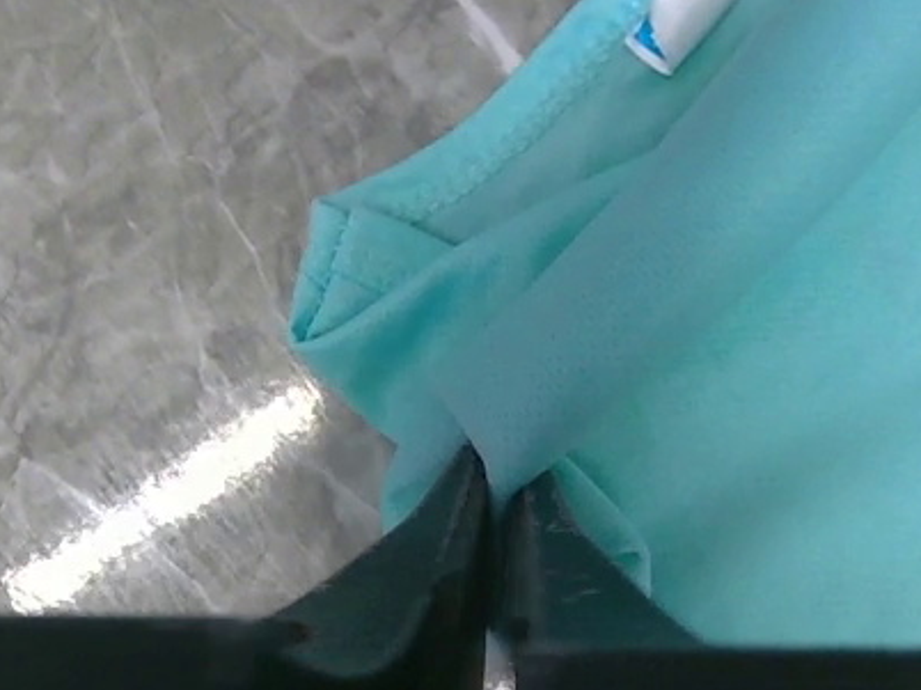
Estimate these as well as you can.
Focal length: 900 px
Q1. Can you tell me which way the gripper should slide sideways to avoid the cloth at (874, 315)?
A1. Left

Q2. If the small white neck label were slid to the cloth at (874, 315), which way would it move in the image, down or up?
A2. Down

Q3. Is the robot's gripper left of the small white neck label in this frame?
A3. Yes

